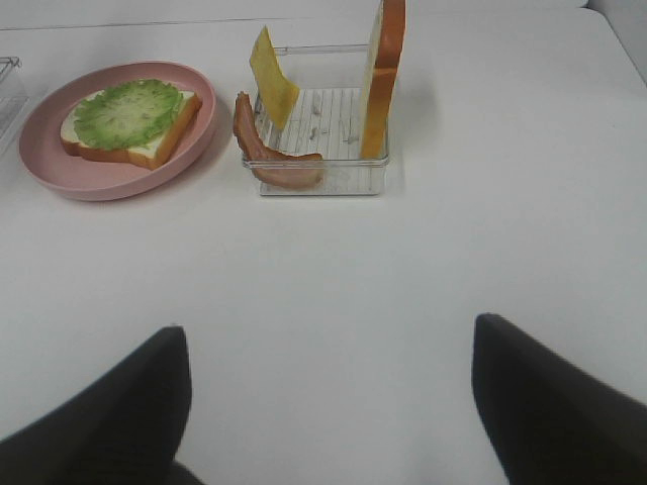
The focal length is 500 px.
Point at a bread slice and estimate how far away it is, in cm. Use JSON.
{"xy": [152, 156], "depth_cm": 49.0}
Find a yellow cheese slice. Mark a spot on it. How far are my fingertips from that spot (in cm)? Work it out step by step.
Where the fingertips would meet: at (324, 355), depth ≈ 12.0 cm
Yellow cheese slice: at (279, 93), depth ≈ 54.3 cm
Forward = object depth - fingertip depth = 54.3 - 12.0 = 42.3 cm
Right of the fingertips ≈ -4.7 cm
Down from the fingertips ≈ -17.2 cm
Total distance = √(forward² + right² + down²) = √(42.3² + (-4.7)² + (-17.2)²) = 45.9 cm
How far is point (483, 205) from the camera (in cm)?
45.7
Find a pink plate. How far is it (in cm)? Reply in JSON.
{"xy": [75, 177], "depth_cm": 50.4}
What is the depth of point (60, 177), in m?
0.503
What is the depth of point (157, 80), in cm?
56.4
